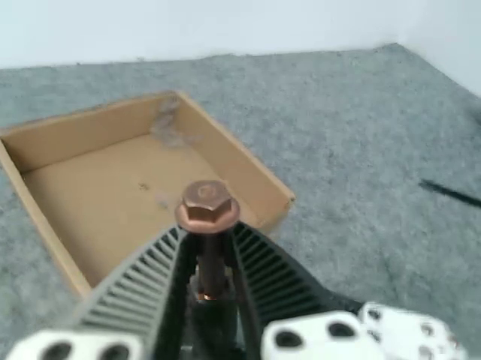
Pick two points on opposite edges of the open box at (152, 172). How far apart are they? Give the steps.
Actual size ~ 16.0 cm
Endpoints: (31, 215), (239, 142)
Size in pixels = sqrt((239 - 31)**2 + (215 - 142)**2) = 220 px
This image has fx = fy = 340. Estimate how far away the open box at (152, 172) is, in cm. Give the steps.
Distance from the camera = focal length * actual size / size in pixels = 340 * 16.0 / 220 = 24.7 cm
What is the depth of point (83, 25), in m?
0.36
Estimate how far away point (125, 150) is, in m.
0.30
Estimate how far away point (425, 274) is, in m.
0.27
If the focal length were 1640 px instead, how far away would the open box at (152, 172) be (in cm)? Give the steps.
Distance from the camera = focal length * actual size / size in pixels = 1640 * 16.0 / 220 = 119.3 cm
